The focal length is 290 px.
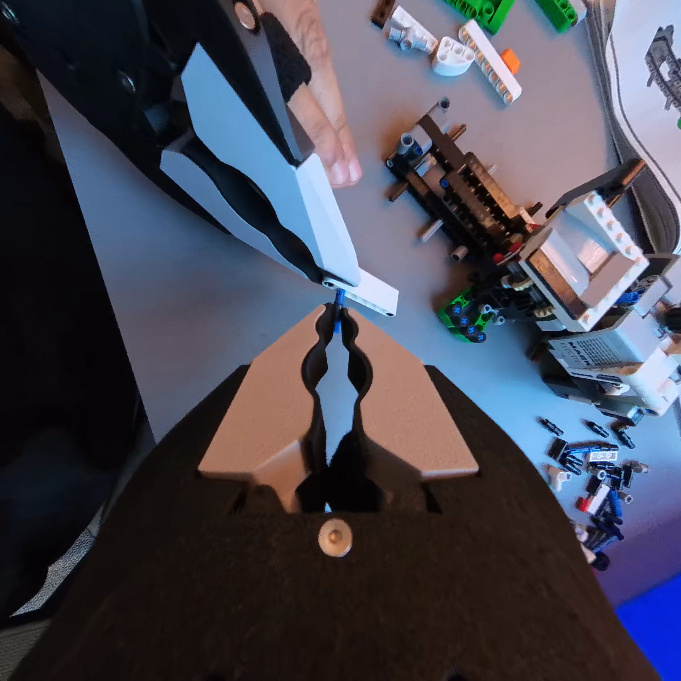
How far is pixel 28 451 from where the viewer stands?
17.6 centimetres

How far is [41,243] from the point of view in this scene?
17.2 cm

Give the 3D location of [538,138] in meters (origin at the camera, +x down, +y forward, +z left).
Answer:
(-0.139, 0.197, -0.136)

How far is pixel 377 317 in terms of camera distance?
0.189m

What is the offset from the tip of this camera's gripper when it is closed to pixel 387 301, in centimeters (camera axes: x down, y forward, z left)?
(-0.8, 1.8, -2.9)

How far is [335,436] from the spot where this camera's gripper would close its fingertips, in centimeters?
8.7

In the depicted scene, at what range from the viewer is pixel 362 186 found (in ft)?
0.599

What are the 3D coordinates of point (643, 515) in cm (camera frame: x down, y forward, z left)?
(13.9, 22.8, -24.1)

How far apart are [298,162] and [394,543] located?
0.372 feet

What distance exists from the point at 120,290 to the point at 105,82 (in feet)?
0.330

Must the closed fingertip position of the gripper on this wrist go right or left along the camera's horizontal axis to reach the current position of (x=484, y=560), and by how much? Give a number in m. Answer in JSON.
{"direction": "right", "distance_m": 0.024}

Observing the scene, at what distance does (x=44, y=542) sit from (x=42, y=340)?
15.3 centimetres

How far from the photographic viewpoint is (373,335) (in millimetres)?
111

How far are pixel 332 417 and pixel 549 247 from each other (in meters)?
0.151

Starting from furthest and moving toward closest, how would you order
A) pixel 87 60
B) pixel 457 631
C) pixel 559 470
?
pixel 559 470 → pixel 87 60 → pixel 457 631

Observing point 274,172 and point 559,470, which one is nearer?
point 274,172

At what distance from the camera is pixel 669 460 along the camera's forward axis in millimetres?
228

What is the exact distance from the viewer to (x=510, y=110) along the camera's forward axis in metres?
0.193

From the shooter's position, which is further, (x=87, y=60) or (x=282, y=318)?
(x=282, y=318)

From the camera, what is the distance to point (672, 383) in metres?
0.146

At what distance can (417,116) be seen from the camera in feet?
0.606

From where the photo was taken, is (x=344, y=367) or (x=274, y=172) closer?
(x=274, y=172)

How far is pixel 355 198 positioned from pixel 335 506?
0.199 m

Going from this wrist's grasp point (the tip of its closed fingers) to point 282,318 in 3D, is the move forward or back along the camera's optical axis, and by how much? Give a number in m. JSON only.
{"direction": "forward", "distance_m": 0.028}

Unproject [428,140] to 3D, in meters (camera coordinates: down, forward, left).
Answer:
(-0.114, 0.163, -0.050)

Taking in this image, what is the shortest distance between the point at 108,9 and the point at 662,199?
30.3 cm

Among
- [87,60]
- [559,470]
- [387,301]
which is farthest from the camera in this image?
[559,470]
